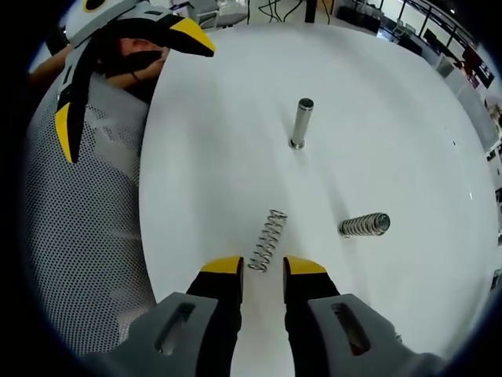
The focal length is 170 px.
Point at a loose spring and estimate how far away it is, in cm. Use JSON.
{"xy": [267, 241], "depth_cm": 13.3}
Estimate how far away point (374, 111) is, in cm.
17.6
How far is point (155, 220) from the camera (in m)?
0.144
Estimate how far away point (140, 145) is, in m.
0.191
